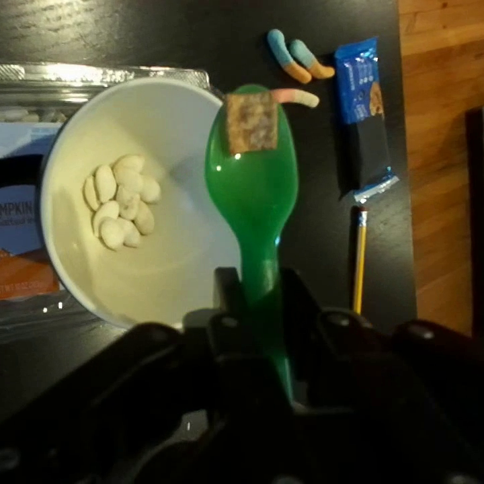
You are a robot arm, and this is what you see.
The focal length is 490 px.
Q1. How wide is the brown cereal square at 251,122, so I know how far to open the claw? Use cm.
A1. 1.7 centimetres

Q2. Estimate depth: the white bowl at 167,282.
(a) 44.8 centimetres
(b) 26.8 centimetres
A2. (b)

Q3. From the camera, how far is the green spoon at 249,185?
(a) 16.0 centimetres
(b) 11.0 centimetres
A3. (a)

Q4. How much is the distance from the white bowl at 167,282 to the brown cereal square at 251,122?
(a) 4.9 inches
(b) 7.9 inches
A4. (a)

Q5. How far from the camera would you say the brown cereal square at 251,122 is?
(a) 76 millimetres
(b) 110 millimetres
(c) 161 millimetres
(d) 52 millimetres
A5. (c)

